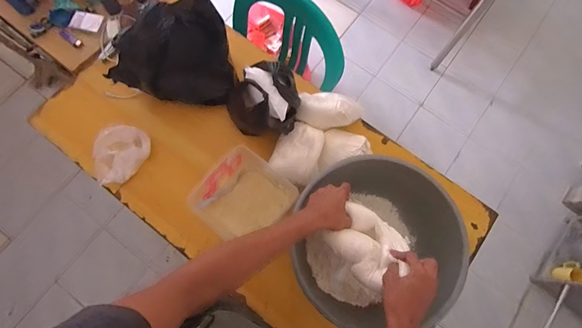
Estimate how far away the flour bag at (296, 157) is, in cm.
81.0
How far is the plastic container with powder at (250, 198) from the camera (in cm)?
80.9
